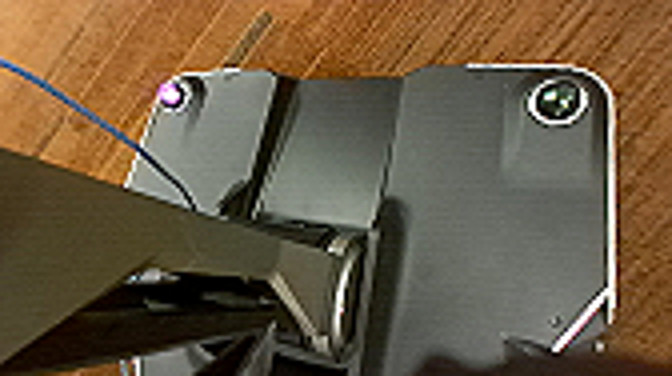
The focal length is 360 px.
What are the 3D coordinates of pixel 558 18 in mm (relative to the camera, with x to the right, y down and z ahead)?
(402, -307, 651)

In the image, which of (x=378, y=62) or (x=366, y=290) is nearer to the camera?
(x=366, y=290)

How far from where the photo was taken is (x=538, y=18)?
65.9 centimetres

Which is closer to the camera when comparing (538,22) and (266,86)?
(266,86)

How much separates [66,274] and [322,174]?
0.36 m

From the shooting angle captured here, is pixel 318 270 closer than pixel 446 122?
Yes

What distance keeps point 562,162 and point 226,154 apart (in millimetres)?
424

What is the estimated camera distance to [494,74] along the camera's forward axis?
1.365 feet

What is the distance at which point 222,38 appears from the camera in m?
0.88

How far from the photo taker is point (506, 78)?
0.41 m

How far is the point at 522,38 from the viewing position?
67.1 centimetres

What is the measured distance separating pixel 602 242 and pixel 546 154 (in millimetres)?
102

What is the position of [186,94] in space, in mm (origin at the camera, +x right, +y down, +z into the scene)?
(-237, -150, 574)

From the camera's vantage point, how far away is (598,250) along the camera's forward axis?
0.35 metres

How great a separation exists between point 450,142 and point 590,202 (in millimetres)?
152

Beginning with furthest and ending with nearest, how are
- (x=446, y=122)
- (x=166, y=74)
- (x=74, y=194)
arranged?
(x=166, y=74) > (x=446, y=122) > (x=74, y=194)

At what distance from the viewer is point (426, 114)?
0.43 m

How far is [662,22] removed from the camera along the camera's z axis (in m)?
0.56

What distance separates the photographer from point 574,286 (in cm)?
35.3

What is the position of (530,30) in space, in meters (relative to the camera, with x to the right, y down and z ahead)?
(0.359, -0.291, 0.664)

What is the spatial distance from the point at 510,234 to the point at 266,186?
0.33 meters

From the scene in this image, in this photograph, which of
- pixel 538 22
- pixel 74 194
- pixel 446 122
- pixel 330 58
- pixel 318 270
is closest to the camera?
pixel 74 194

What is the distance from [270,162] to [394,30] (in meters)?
0.35
